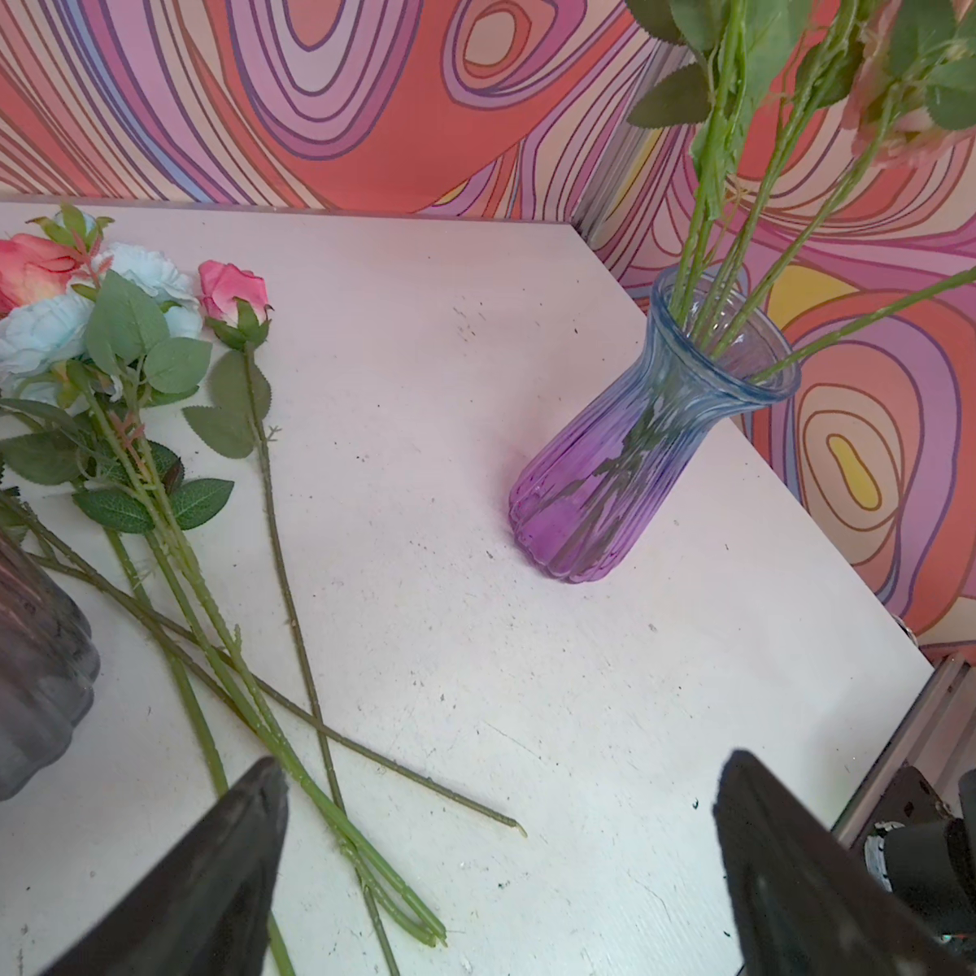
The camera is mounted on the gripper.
Query: I'm trying to figure out where the purple vase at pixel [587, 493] is compared to the tips of the gripper fingers. Can you give me x, y, z in mm? The axes follow the camera: x right, y down, z forward.
Result: (63, -42, 288)
Query: Taking the point where the gripper's fingers meet when closed as the origin, give the x, y, z location of the pink rose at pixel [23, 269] in mm along the camera axes, x right, y down, z forward.
Result: (-311, -179, 263)
